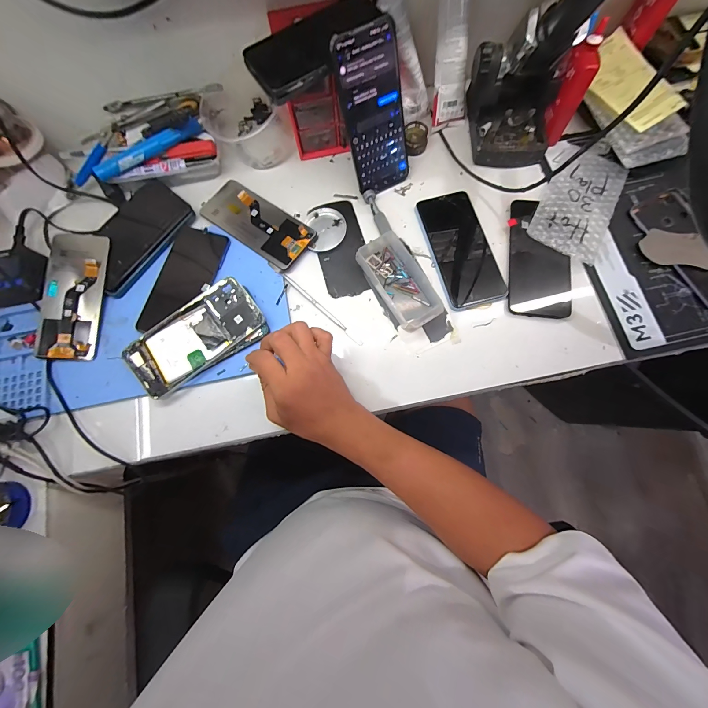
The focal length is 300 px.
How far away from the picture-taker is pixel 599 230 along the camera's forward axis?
0.394m

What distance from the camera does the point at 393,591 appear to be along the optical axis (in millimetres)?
272

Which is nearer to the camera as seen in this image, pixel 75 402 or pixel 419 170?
pixel 75 402

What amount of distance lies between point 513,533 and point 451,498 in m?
0.061

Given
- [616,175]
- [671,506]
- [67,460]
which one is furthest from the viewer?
[671,506]

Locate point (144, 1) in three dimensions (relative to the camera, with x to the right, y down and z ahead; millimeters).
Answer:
(-230, -387, 331)

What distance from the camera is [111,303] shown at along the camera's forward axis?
0.389 m

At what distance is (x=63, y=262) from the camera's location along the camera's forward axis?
0.385m

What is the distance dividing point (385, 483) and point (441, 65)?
0.542 metres

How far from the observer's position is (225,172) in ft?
1.474

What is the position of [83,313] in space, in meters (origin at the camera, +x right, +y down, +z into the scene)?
(-0.342, -0.051, 0.381)

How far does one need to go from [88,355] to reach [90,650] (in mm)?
366

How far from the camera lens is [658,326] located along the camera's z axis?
1.243ft

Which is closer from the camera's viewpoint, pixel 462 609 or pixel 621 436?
pixel 462 609

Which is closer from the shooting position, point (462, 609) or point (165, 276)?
point (462, 609)

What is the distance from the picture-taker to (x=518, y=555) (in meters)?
0.282

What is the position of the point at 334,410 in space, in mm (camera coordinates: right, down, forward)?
(-20, 57, 308)

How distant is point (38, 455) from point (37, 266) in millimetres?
231

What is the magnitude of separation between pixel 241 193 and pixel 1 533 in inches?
19.61

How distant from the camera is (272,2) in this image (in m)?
0.364

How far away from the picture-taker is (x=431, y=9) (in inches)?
15.28

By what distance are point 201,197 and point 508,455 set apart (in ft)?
3.793

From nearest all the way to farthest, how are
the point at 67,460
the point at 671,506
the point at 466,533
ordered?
1. the point at 466,533
2. the point at 67,460
3. the point at 671,506
